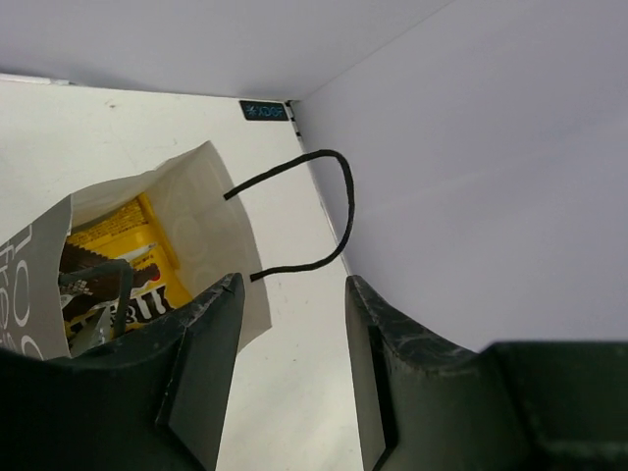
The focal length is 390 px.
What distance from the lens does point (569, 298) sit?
545 mm

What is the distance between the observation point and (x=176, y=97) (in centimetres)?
51.1

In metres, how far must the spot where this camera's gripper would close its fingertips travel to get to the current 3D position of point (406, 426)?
0.09

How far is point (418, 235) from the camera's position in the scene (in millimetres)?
653

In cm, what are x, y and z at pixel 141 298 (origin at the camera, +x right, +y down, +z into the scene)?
(-11.1, 4.0, 25.8)

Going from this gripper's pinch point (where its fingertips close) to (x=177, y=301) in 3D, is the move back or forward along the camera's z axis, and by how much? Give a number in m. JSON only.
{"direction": "forward", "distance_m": 0.124}

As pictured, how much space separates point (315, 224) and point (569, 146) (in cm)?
38.0

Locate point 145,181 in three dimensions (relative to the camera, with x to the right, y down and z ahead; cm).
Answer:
(-10.7, -3.9, 25.5)

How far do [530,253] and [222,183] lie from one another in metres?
0.50

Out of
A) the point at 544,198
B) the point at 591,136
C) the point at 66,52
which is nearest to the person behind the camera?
the point at 66,52

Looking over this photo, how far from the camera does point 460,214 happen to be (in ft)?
1.99

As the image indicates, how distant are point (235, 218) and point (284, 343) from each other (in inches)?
13.33

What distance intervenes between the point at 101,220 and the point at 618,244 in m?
0.60

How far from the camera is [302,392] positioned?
537 millimetres

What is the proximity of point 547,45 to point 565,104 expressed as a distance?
8.0 centimetres

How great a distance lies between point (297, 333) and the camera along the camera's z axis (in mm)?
561

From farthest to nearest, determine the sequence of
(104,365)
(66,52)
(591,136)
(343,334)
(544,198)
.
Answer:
1. (343,334)
2. (544,198)
3. (591,136)
4. (66,52)
5. (104,365)

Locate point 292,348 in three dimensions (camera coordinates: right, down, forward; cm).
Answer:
(-1.9, 15.5, 54.6)

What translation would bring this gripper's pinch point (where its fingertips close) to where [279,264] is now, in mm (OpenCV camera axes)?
(-35, 20, 421)

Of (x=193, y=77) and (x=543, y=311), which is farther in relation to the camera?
(x=543, y=311)

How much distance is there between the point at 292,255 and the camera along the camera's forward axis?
597mm

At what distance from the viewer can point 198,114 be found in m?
0.53

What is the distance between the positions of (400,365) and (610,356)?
0.111ft

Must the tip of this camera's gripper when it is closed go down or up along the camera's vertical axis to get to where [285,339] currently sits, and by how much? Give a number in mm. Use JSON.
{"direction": "down", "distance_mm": 123}

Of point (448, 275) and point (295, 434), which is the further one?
point (448, 275)

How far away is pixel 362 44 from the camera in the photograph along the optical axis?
0.58m
